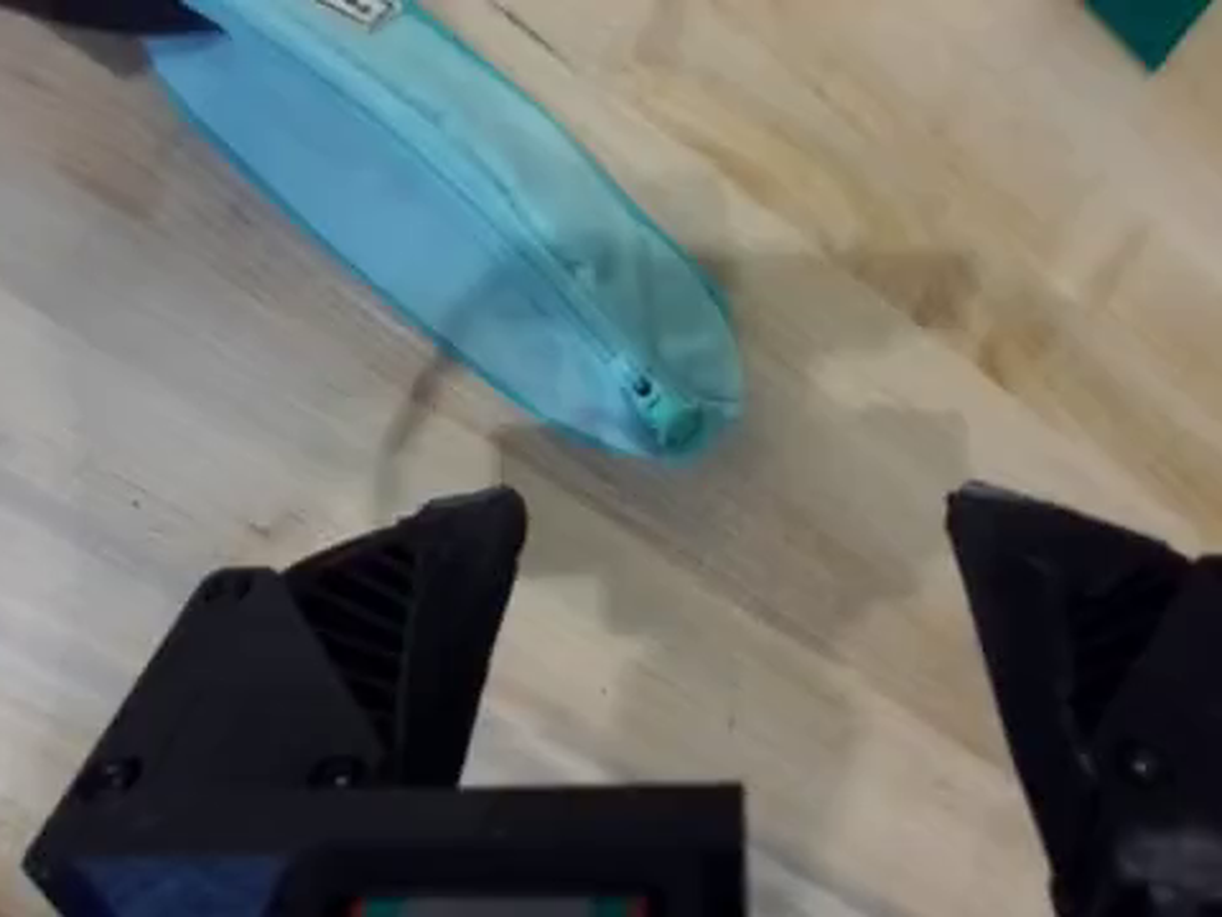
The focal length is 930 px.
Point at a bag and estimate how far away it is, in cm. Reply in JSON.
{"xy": [413, 207], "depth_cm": 27.3}
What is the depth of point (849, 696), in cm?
40.3
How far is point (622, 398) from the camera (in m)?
0.273
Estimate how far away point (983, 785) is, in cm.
42.1
